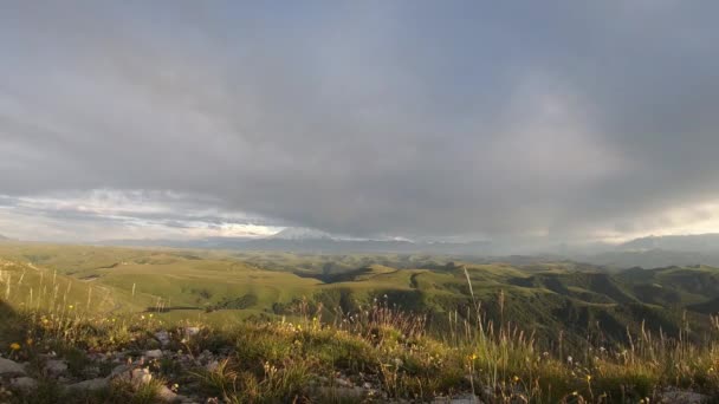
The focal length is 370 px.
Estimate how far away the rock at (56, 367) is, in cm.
631.4
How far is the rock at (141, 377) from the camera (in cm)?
523.4
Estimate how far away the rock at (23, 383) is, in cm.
513.1
